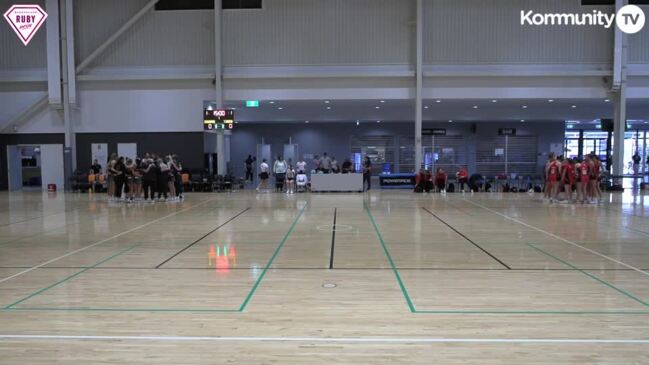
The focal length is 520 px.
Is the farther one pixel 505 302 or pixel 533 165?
pixel 533 165

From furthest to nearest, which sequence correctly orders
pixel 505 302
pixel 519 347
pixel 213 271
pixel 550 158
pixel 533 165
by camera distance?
pixel 533 165 > pixel 550 158 > pixel 213 271 > pixel 505 302 > pixel 519 347

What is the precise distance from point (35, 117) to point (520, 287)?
2340cm

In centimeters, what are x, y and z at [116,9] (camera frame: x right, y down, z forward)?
(-922, -767, 2291)

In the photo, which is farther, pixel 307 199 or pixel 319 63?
pixel 319 63

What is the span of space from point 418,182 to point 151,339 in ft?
60.9

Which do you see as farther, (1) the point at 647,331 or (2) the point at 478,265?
(2) the point at 478,265

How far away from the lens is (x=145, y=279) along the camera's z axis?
6578 mm

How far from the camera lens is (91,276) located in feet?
22.0

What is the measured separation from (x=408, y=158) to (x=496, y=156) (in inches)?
205

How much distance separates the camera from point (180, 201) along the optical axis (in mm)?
17656

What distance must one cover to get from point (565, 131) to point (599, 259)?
1041 inches

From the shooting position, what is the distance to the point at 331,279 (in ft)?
21.6

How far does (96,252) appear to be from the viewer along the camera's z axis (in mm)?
8398

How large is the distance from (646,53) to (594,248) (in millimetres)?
18054

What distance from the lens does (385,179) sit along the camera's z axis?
81.6 feet

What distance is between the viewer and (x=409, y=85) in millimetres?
22641

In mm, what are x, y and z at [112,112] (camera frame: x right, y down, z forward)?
(-9550, -3153, 23266)

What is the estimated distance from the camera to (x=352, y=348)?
4211 mm

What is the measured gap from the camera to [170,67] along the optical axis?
23.0m

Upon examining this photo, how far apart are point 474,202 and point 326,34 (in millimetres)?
10156

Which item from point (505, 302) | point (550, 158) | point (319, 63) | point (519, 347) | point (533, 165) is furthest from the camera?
point (533, 165)

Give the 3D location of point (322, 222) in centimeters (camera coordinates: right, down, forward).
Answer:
(-5, 94, 1208)
